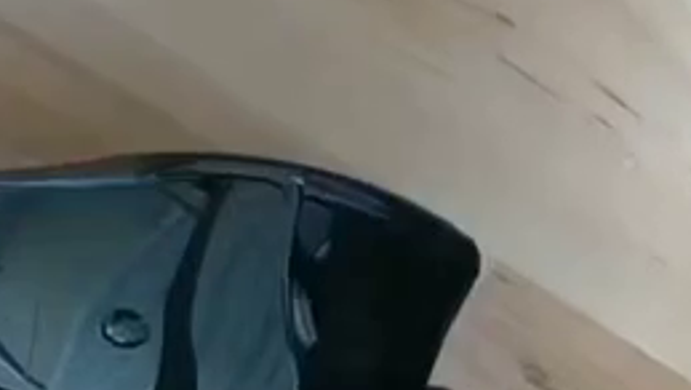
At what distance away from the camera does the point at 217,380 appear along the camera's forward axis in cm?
12.1

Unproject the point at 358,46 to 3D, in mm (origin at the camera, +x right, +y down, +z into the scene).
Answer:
(2, -18, 111)

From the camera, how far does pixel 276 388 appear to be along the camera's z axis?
12.1 cm

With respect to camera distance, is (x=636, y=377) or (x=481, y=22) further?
(x=636, y=377)

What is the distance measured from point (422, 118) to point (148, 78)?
3.6cm

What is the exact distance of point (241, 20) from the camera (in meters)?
0.110

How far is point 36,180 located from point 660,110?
8.2cm

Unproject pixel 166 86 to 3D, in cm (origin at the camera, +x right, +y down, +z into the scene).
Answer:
(-2.3, -1.4, 11.3)

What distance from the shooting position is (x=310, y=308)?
0.120m

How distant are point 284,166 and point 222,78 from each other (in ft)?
0.046

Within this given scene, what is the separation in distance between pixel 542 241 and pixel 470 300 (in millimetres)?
14

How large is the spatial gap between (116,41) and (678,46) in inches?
2.78

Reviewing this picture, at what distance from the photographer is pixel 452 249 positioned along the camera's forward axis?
123 millimetres

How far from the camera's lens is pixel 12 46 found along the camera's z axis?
0.365 ft

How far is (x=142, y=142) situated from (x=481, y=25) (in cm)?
4.7

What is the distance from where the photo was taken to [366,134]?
11.6 cm

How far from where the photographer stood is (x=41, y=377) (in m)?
0.120

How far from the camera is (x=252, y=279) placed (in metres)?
0.118

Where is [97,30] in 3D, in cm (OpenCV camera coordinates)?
(-3.1, -2.0, 11.0)
